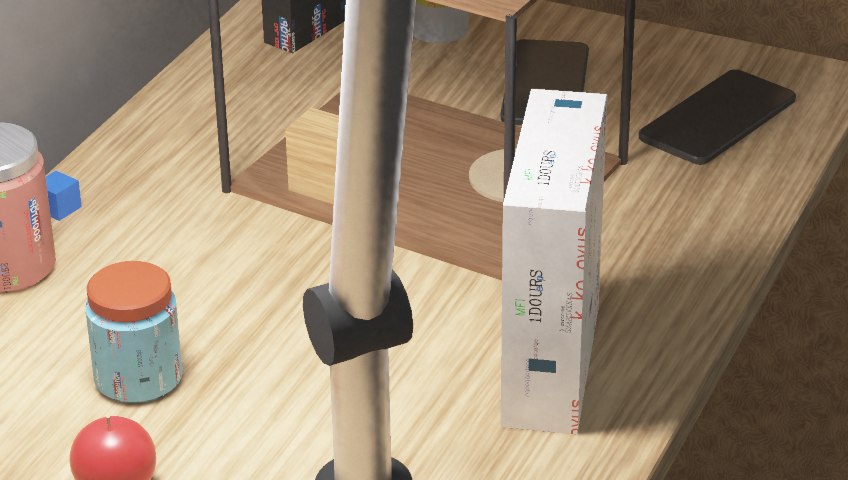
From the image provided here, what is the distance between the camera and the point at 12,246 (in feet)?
5.91

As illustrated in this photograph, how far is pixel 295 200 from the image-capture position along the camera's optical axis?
1.93 m

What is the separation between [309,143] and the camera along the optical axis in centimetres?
190.4

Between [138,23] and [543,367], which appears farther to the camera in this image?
[138,23]

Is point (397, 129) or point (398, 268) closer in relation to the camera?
point (397, 129)

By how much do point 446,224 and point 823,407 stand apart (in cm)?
78.7

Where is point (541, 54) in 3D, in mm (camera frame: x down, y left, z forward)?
(-181, -115, 2139)

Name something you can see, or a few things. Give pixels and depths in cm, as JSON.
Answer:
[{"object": "cube", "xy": [62, 195], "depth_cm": 191.1}, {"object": "box", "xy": [552, 260], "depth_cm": 158.1}]

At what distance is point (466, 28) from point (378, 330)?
76.9 centimetres

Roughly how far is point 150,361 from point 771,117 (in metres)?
0.68

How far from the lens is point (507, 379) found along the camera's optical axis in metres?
1.65

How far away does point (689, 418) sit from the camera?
1701mm

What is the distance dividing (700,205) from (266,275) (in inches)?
15.37

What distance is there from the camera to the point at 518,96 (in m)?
2.07

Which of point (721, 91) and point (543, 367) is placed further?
point (721, 91)

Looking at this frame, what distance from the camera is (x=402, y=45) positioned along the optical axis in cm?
130.8

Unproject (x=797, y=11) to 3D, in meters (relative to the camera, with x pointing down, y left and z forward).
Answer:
(-0.236, -0.386, 2.262)

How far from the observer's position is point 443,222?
1.90m
